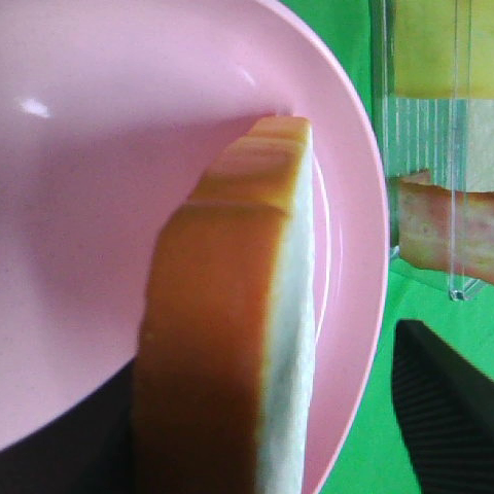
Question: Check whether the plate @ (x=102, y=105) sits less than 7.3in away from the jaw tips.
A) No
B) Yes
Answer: B) Yes

